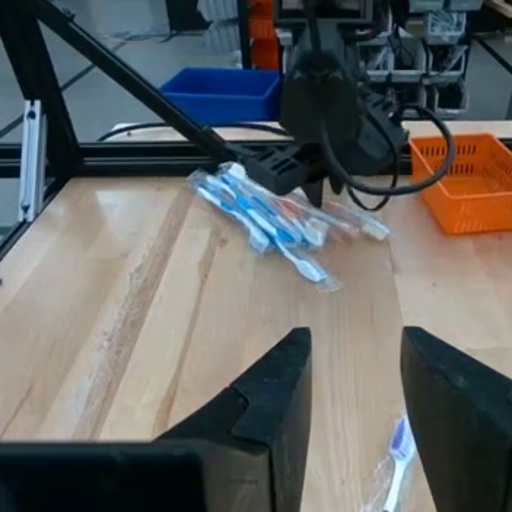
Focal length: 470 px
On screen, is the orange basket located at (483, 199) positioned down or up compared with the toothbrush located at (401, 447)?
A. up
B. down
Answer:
A
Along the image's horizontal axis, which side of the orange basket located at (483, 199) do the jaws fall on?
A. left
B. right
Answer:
A
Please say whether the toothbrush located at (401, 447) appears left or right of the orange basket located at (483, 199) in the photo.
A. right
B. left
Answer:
B
